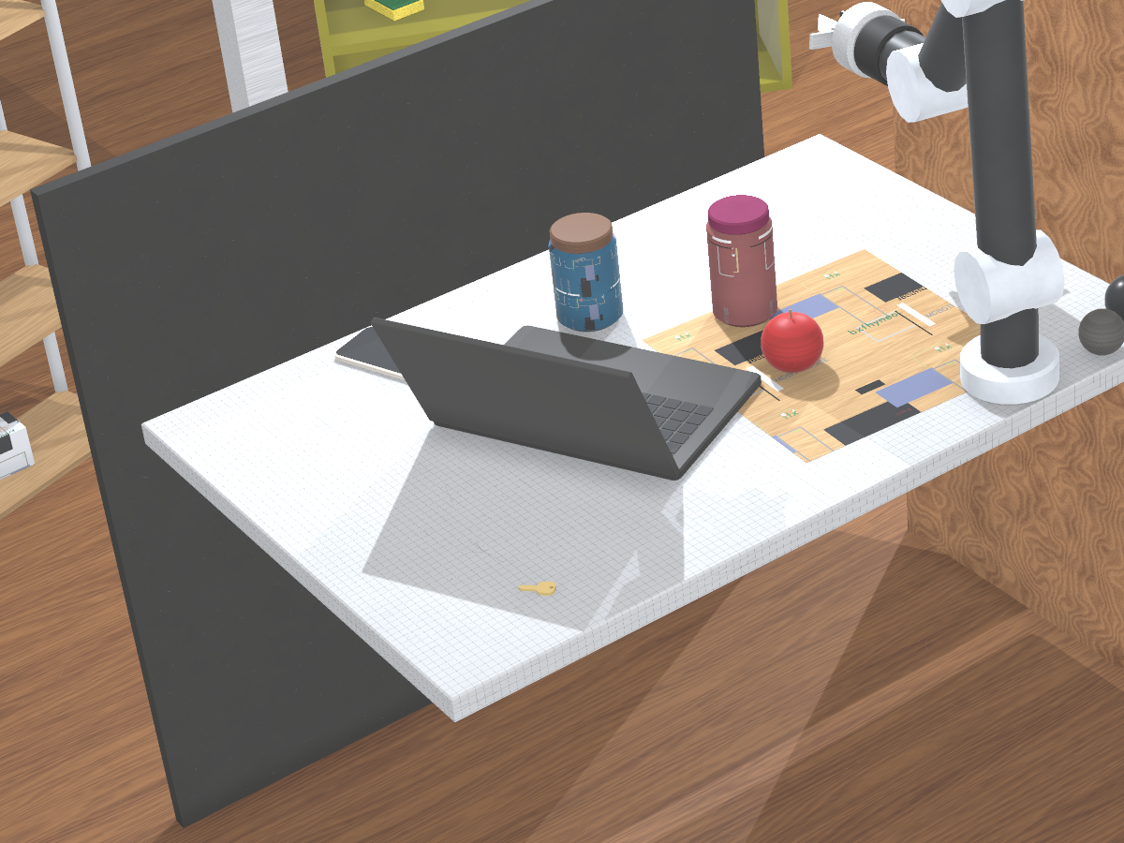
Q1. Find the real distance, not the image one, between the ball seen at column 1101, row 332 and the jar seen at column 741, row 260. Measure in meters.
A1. 0.40

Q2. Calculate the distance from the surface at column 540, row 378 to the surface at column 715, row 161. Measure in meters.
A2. 0.87

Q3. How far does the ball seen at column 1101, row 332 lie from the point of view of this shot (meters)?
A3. 2.90

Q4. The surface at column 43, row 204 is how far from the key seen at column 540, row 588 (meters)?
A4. 0.75

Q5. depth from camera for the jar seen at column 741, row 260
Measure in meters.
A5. 3.00

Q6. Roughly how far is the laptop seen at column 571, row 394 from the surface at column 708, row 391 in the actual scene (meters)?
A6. 0.24

